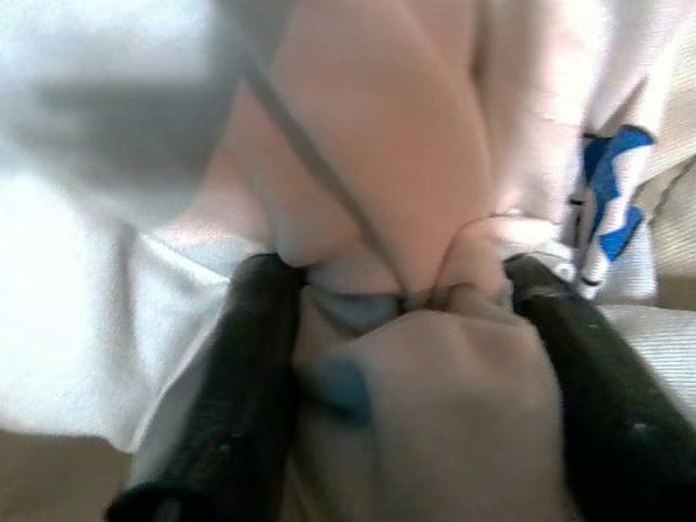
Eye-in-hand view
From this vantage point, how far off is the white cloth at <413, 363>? ~6.2 cm
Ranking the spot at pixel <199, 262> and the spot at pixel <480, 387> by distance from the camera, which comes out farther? the spot at pixel <199, 262>
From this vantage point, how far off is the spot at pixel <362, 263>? ~7.7 cm
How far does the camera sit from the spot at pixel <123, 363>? ~9.6 cm
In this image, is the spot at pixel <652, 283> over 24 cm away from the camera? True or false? false
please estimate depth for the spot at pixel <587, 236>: ~9.0 cm
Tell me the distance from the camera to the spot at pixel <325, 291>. ~7.8 cm
